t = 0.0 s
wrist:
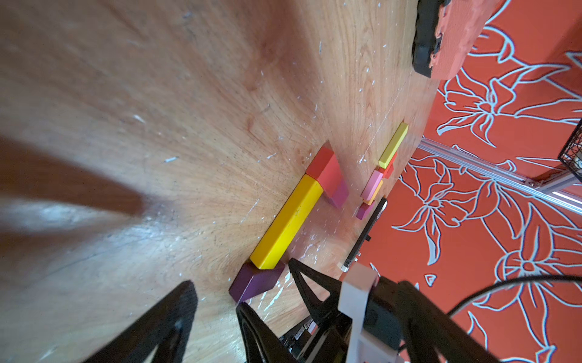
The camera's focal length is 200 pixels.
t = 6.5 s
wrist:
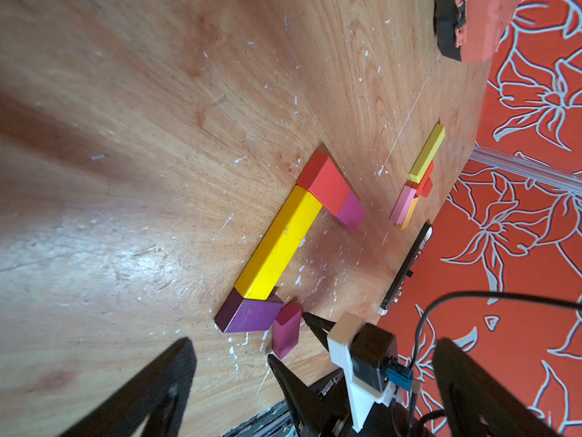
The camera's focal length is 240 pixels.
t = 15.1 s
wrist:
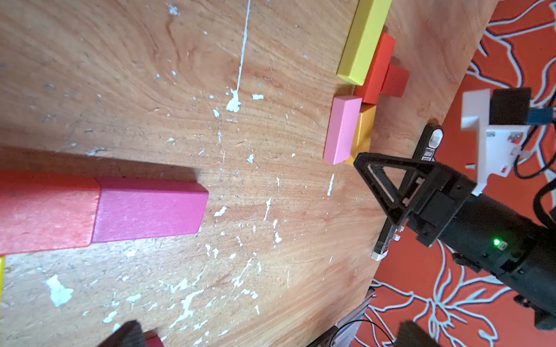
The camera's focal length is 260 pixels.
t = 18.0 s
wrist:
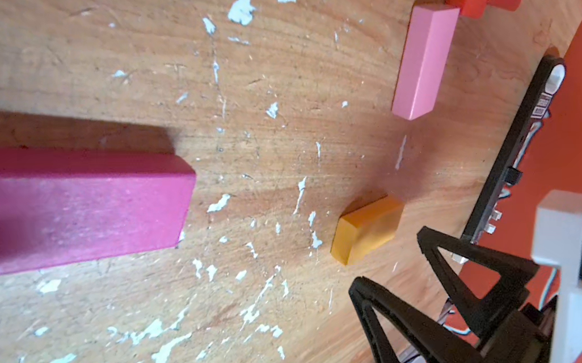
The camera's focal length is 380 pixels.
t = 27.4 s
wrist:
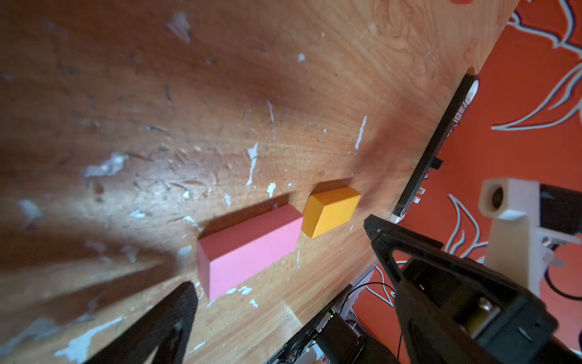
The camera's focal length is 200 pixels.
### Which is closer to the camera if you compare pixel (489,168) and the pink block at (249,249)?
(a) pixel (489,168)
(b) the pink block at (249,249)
(b) the pink block at (249,249)

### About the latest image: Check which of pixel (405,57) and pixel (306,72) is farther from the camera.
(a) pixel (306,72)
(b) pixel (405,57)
(b) pixel (405,57)

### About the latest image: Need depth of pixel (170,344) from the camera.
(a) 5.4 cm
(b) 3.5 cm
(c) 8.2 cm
(c) 8.2 cm

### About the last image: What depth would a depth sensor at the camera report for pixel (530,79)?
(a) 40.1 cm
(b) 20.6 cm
(a) 40.1 cm

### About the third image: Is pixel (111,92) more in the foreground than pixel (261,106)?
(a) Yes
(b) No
(a) Yes

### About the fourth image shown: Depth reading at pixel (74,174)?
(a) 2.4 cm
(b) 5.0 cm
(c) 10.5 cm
(c) 10.5 cm

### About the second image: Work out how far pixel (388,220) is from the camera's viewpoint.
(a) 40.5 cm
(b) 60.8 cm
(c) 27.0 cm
(a) 40.5 cm

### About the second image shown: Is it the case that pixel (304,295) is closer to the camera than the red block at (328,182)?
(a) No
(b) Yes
(a) No

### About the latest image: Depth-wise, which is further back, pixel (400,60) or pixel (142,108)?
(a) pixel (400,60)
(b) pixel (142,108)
(a) pixel (400,60)

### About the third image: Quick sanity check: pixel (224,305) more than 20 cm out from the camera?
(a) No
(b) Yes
(b) Yes

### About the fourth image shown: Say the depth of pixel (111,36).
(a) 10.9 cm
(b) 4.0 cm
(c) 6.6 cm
(a) 10.9 cm

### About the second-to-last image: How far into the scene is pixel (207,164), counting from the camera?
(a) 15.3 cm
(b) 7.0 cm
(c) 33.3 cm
(a) 15.3 cm

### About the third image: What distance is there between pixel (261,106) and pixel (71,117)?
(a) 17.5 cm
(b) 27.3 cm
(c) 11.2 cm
(c) 11.2 cm

